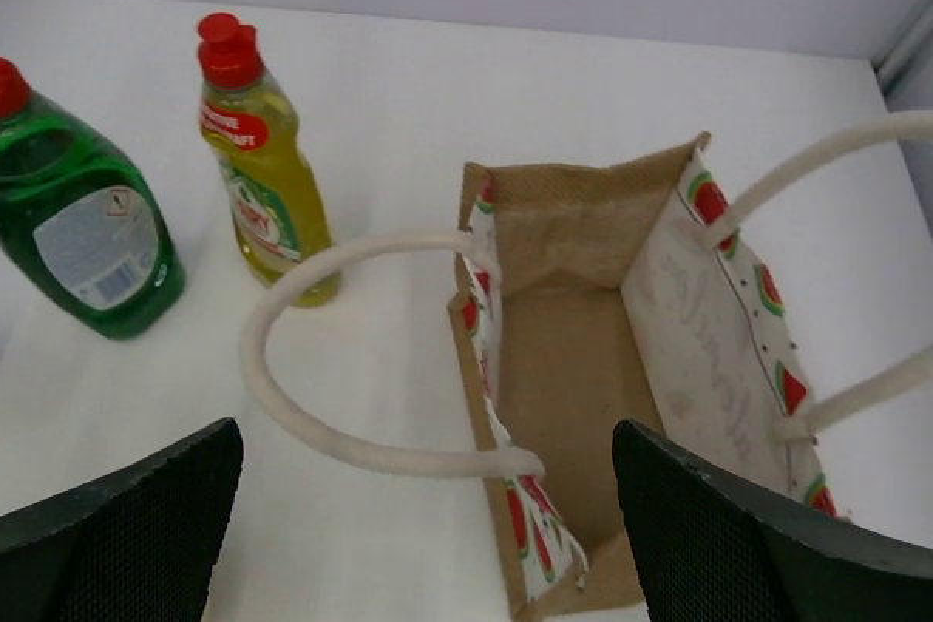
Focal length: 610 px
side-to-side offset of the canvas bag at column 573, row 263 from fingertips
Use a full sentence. Laterally, the canvas bag lies away from the gripper tips by 3.7 in right.
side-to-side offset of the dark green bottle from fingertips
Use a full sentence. The lateral shift required before the jaws line up with the dark green bottle is 7.9 in left.
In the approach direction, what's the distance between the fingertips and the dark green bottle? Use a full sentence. The approach-axis offset between the TCP and the dark green bottle is 7.6 in.
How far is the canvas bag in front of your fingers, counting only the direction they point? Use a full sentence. For the fingertips to be even with the canvas bag, the arm must advance 8.6 in.
